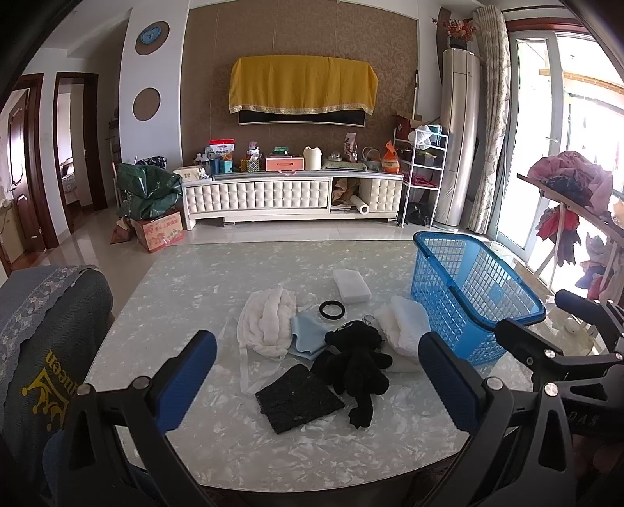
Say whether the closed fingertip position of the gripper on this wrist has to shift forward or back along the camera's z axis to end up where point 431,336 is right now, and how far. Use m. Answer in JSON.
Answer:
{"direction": "back", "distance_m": 0.036}

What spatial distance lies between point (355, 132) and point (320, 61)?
0.693 m

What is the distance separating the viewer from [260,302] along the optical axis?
426mm

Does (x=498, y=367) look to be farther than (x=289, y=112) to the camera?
No

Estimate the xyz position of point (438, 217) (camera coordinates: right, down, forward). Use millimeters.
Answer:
(1111, -399, 1910)

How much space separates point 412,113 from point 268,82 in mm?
1245

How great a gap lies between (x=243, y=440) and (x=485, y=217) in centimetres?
234.9

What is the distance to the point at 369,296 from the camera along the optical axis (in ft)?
1.477

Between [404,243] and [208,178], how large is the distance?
1.410 metres

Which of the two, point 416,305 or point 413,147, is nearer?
point 416,305

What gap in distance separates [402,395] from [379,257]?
1.257 ft

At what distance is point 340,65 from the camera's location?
1.398 m

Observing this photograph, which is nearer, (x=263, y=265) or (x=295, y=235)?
(x=263, y=265)

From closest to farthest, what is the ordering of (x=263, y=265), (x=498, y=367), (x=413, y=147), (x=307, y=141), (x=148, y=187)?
1. (x=498, y=367)
2. (x=263, y=265)
3. (x=148, y=187)
4. (x=413, y=147)
5. (x=307, y=141)

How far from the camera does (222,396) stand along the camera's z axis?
26.9cm

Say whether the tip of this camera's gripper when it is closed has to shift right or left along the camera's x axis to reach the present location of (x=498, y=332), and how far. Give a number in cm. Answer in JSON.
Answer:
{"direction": "right", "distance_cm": 11.4}

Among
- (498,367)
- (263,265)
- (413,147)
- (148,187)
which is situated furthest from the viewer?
(413,147)

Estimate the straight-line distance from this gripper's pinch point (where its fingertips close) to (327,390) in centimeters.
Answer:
20.0

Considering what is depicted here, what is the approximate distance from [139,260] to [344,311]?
60.09 inches

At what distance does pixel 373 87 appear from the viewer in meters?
1.516

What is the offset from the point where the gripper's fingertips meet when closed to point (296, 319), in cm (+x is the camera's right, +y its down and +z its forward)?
(-3.2, 6.5, 27.1)

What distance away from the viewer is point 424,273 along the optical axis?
393 millimetres

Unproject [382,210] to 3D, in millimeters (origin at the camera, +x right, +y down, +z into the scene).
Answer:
(548, -413, 1858)

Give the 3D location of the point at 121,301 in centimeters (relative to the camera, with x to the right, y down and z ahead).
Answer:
(-106.2, 21.7, 97.5)

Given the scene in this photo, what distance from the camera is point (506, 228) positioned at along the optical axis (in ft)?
5.483

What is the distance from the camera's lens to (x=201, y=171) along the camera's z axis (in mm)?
1451

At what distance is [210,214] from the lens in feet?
5.418
